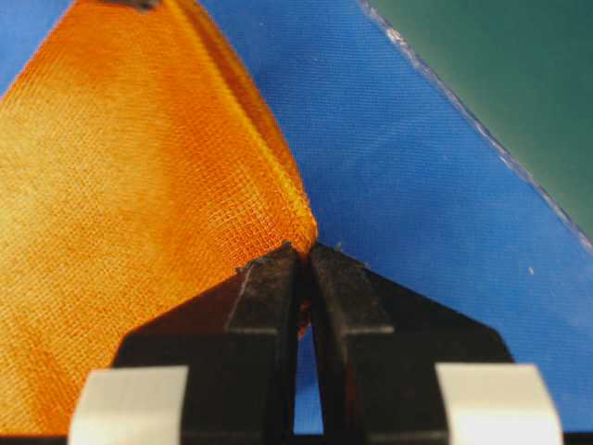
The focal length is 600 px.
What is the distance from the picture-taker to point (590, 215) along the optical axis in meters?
0.180

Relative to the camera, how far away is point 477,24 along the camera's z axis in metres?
0.190

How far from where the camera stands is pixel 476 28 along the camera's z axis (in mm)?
190

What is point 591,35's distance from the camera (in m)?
0.182

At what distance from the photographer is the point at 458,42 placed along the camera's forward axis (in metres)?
0.191
